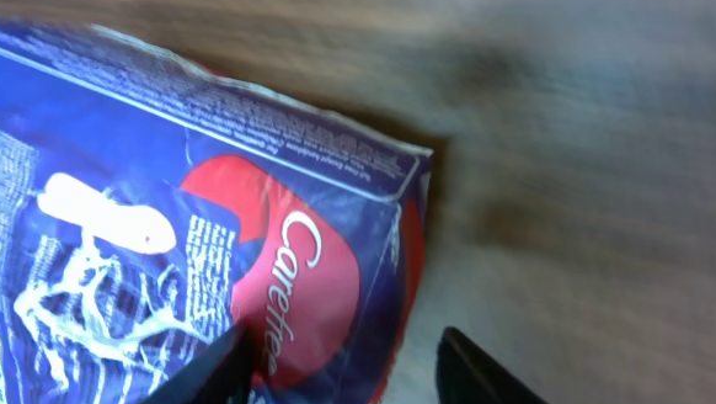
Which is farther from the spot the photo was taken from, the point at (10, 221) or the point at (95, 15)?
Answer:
The point at (95, 15)
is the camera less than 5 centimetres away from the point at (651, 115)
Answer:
Nope
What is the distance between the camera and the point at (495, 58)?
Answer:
11.1 centimetres
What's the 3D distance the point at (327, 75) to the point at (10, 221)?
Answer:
9.9 centimetres
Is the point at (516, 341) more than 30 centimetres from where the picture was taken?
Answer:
Nope
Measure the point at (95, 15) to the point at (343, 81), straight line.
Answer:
10.2 centimetres
